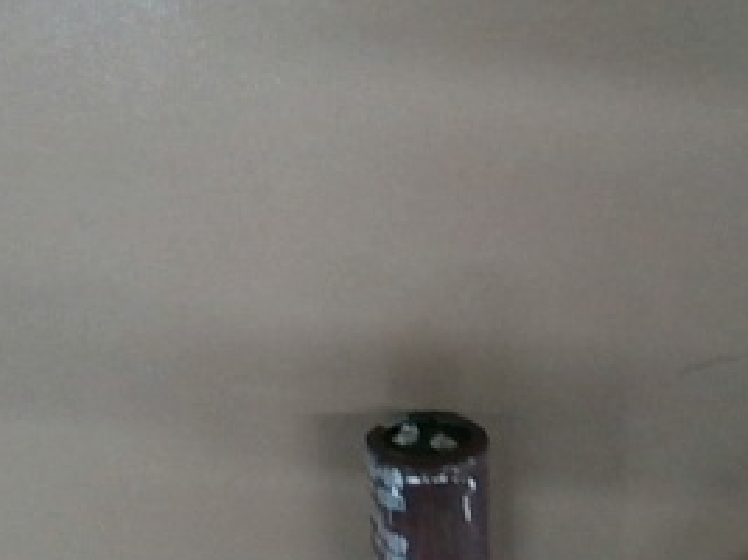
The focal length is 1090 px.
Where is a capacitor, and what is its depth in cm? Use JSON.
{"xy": [430, 547], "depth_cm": 25.4}
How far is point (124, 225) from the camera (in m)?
0.259
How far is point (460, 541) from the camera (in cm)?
25.6
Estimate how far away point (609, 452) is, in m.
0.274
